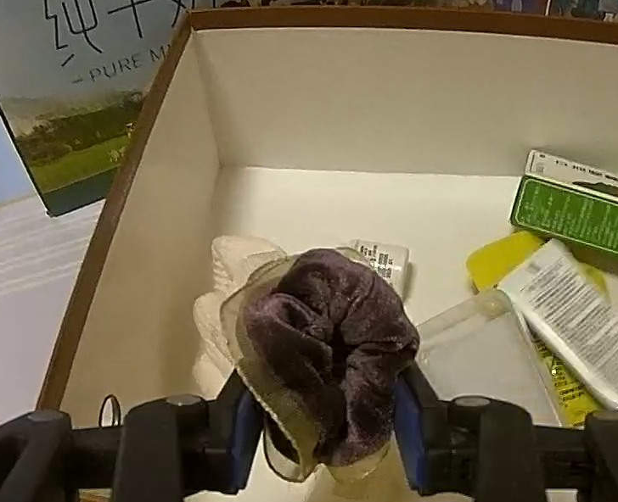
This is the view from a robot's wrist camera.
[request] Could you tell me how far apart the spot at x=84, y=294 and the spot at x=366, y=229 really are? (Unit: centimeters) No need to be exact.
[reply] It's about 19 cm.
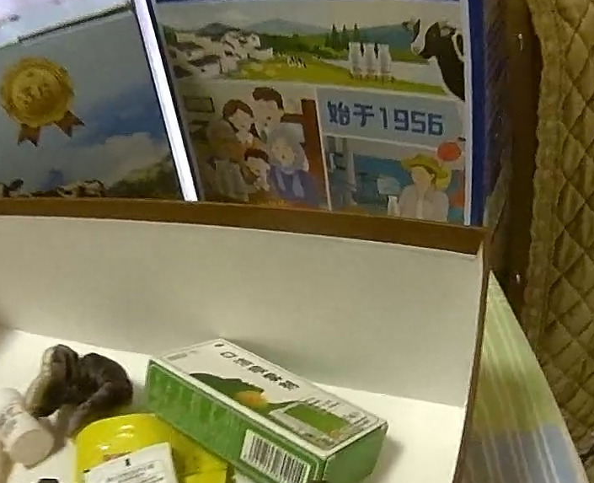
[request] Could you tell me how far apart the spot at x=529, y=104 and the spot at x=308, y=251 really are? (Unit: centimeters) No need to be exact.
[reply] It's about 26 cm.
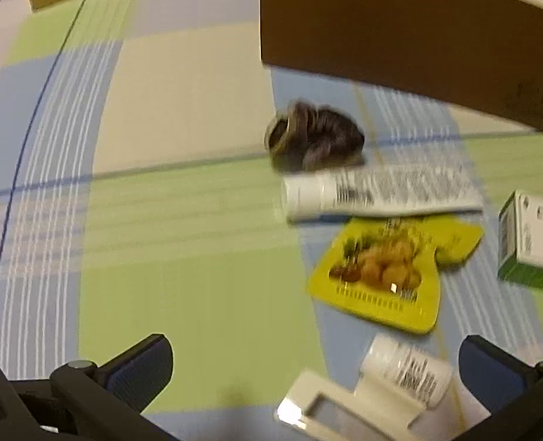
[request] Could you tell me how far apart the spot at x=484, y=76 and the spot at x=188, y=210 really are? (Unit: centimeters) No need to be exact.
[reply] It's about 25 cm.
